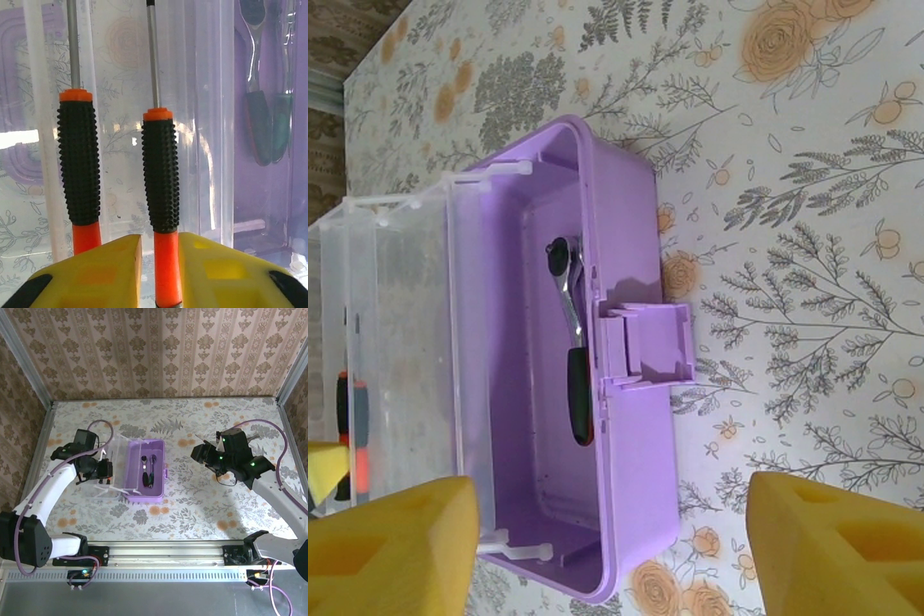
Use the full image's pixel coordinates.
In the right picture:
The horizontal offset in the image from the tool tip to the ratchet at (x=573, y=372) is 23 mm left.
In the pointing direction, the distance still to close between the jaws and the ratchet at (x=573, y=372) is 230 mm.
